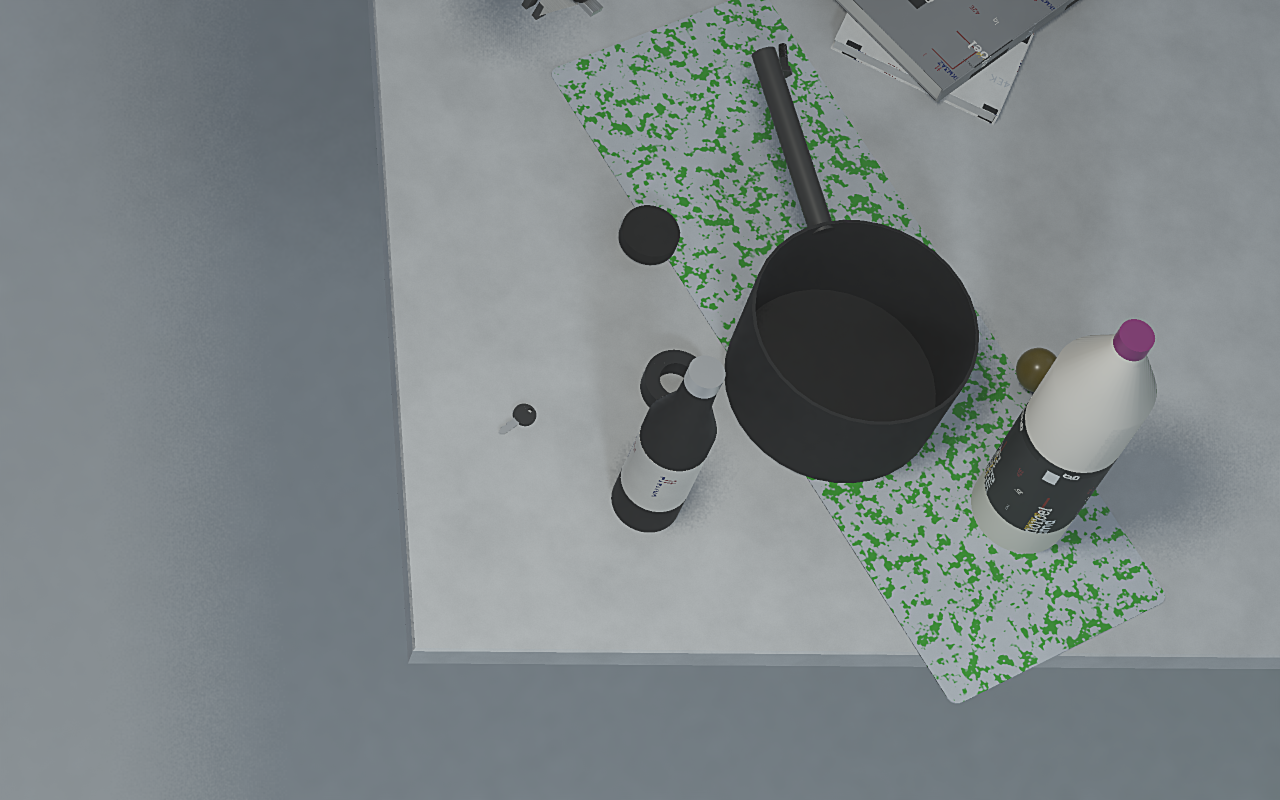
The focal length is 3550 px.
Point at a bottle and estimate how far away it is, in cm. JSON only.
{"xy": [1066, 439], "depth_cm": 290.6}
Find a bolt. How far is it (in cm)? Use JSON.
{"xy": [784, 60], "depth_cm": 325.8}
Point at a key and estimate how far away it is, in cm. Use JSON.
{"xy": [520, 418], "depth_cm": 303.0}
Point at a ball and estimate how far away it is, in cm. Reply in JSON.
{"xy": [1034, 367], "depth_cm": 312.5}
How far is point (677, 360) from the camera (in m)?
3.073
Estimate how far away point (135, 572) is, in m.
3.878
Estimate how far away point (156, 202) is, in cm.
410.5
